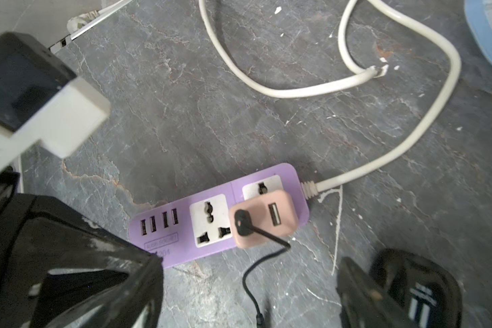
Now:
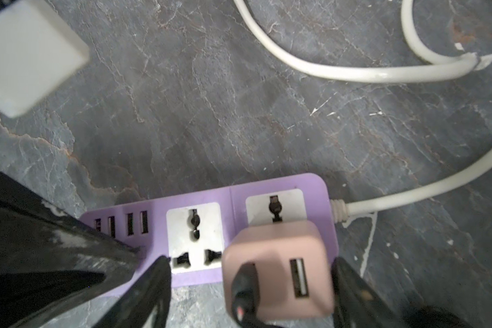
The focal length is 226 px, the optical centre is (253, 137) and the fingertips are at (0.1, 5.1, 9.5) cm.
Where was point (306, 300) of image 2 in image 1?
[280, 225]
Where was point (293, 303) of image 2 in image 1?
[273, 228]
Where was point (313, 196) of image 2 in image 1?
[287, 177]
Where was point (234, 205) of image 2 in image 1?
[235, 194]
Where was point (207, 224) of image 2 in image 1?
[217, 210]
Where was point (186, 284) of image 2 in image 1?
[209, 254]
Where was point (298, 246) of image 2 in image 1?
[272, 196]
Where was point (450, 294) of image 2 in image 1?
[404, 238]
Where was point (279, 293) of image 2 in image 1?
[264, 225]
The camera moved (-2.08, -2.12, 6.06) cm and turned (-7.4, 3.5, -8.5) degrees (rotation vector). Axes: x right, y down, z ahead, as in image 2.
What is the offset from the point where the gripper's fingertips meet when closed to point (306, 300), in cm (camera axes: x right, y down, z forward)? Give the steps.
Match in image 1: (280, 225)
Lens distortion: small
With the camera's turn undone = (280, 225) rotated by (7.4, -3.5, 8.5) degrees = (255, 195)
Disparity in y = 195 - 300 = -105 px
Pixels from centre = 195 - 137 = 58 px
Depth = (focal length * move down - pixels from centre * move ahead) / disparity = (226 * (-2.12) - 58 * 6.06) / (-105) = (-479.12 - 351.48) / (-105) = -830.6 / (-105) = 7.9 cm
Right of the camera: about 1.9 cm
Down from the camera: about 5.3 cm
Offset = (right, down, depth) - fingertips = (1.9, 5.3, 7.9) - (0.1, 5.1, 9.5) = (1.8, 0.2, -1.6) cm
Would closing now pinch that exact spot? yes
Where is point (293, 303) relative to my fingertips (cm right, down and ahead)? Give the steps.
Match in image 1: (273, 228)
Lens distortion: small
With the camera's turn undone = (273, 228) rotated by (7.4, -3.5, 8.5) degrees = (248, 196)
Disparity in y = 196 - 303 = -107 px
Pixels from centre = 196 - 137 = 59 px
Depth = (focal length * move down - pixels from centre * move ahead) / disparity = (226 * (-2.12) - 59 * 6.06) / (-107) = (-479.12 - 357.54) / (-107) = -836.66 / (-107) = 7.8 cm
Right of the camera: about 1.4 cm
Down from the camera: about 5.4 cm
Offset = (right, down, depth) - fingertips = (1.4, 5.4, 7.8) - (0.1, 5.1, 9.5) = (1.3, 0.3, -1.7) cm
Would closing now pinch that exact spot? yes
